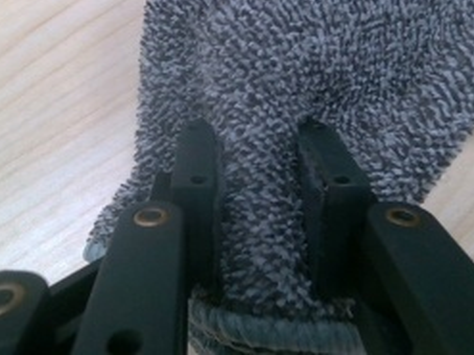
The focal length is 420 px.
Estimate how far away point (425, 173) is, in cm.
9.1
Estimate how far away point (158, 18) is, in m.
0.115
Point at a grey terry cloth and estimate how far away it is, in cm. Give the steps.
Position in the image: (346, 6)
Edges: (147, 12), (449, 160)
Apparent size = √((449 − 147)² + (160 − 12)²) = 336 px
Physical size ≈ 8.4 cm
Depth = focal length × physical size ÷ apparent size = 420 × 8.4 ÷ 336 = 10.5 cm
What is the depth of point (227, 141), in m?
0.096
